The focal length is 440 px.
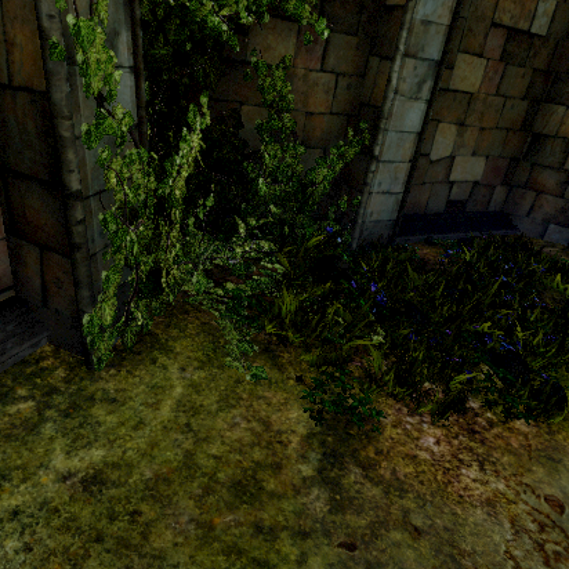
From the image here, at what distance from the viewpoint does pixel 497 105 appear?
6.76 meters

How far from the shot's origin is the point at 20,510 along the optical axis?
2.27 m

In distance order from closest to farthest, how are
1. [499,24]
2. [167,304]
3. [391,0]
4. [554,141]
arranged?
[167,304]
[391,0]
[499,24]
[554,141]

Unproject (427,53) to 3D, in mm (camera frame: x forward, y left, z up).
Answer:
(5073, -1582, 2617)

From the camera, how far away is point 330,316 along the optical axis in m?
3.58

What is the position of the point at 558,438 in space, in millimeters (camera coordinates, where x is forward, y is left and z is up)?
(3540, -1992, -1127)

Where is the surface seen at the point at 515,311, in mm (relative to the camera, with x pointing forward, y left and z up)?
(4593, -2225, -252)

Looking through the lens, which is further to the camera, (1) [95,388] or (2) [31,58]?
(1) [95,388]

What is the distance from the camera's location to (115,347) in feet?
11.2

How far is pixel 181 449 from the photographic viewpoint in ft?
8.94

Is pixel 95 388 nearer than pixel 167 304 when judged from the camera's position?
Yes

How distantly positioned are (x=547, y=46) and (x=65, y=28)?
276 inches

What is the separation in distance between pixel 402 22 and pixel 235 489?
4770 millimetres

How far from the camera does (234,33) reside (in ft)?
13.1

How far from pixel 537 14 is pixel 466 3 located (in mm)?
1431

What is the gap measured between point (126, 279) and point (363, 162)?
3.43 m

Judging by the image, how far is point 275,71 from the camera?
185 inches

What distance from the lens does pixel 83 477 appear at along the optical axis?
2494mm

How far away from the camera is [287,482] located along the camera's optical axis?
8.74 feet

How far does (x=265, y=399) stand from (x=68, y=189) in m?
1.94

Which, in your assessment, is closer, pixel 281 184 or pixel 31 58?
pixel 31 58

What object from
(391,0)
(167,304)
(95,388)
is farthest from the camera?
(391,0)

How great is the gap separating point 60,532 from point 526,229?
26.1 ft
